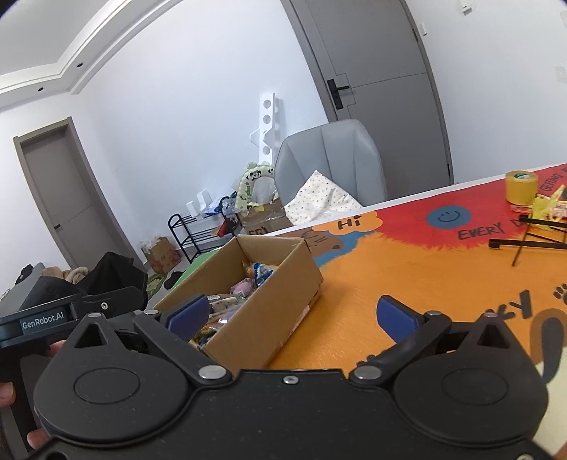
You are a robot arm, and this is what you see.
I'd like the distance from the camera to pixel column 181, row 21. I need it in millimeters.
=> Pixel column 181, row 21 sits about 1548 millimeters away.
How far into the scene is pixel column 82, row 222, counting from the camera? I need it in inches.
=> That's 86 inches.
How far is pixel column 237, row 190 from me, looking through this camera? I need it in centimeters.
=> Approximately 184 centimeters.
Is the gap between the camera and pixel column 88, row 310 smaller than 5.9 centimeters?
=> No.
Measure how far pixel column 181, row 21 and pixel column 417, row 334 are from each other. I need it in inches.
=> Roughly 100 inches.
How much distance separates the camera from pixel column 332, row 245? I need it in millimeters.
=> Maybe 535 millimeters.
